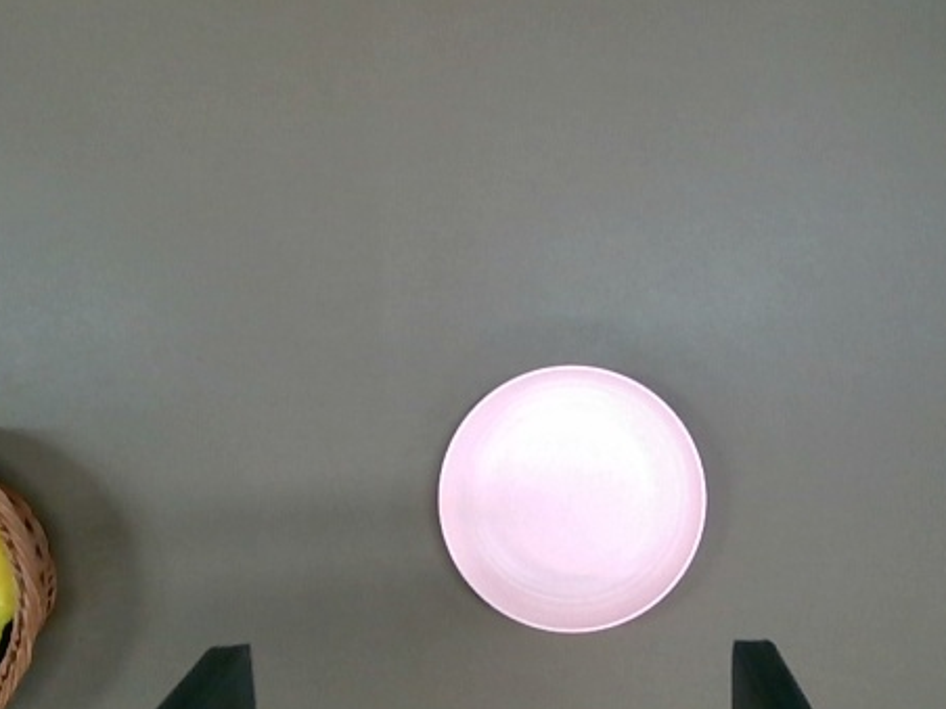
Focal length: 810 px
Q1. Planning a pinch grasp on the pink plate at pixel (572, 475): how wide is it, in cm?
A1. 20 cm

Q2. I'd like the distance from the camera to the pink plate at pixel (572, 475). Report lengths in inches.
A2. 24 in

